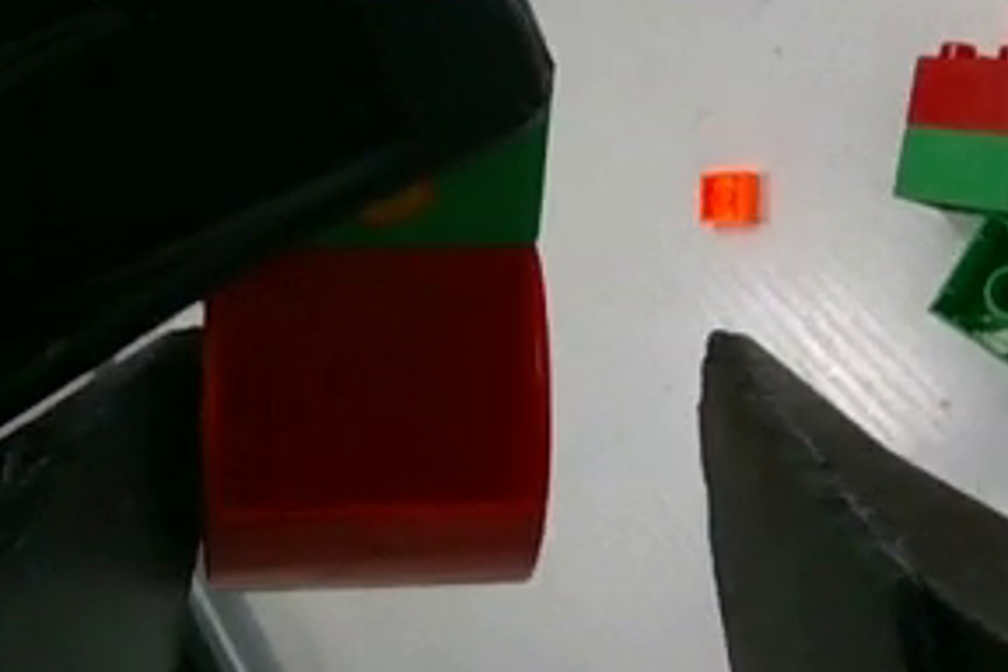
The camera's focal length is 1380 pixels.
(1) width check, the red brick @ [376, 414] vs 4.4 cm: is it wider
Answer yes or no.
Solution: No.
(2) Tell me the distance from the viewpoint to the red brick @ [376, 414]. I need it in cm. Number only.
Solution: 12.9
